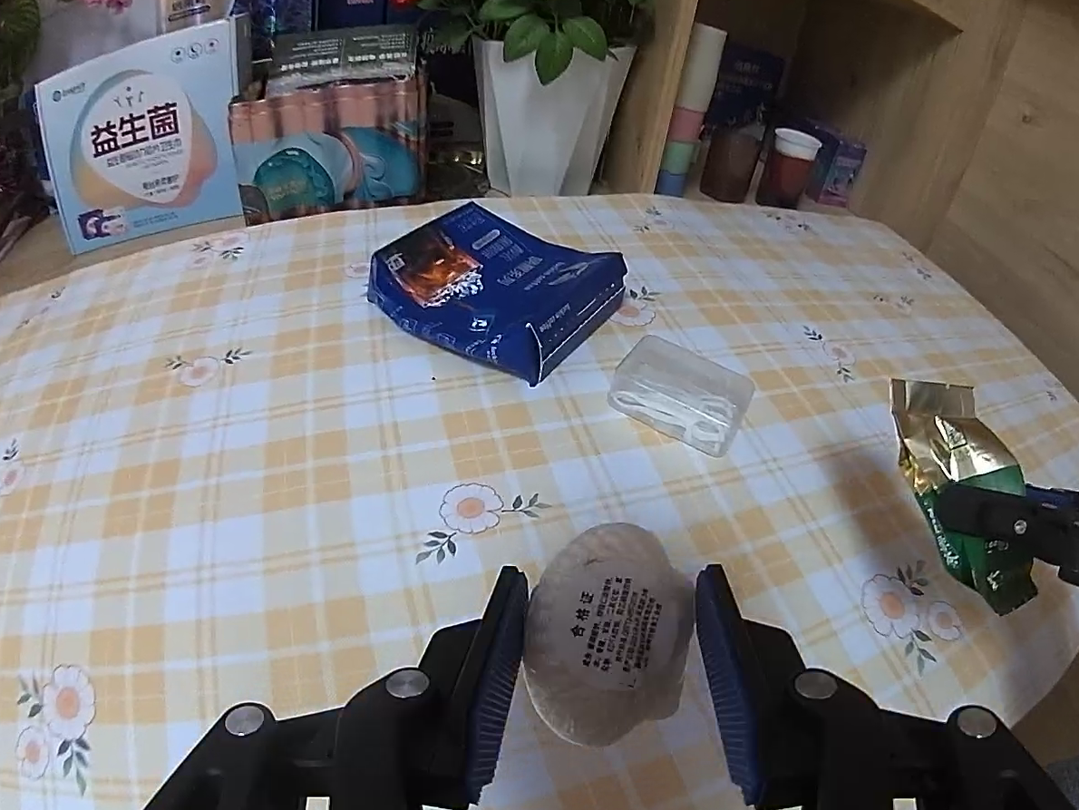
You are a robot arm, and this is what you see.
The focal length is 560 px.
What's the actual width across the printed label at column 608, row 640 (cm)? I'd put it at 1.9 cm.
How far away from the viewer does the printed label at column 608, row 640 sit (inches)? Close to 4.5 in.
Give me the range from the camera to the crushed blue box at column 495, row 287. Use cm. Maybe 38.0 cm.
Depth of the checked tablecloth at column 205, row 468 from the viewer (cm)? Maybe 24.9 cm.
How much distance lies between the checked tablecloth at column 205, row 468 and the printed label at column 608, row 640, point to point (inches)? 10.3 in or so.
